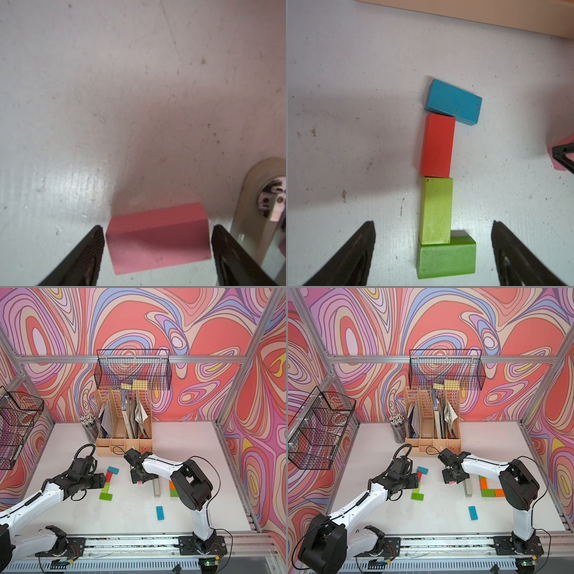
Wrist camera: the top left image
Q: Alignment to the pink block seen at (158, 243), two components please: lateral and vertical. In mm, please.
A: left by 2 millimetres; down by 4 millimetres
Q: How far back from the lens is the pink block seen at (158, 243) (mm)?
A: ~95 millimetres
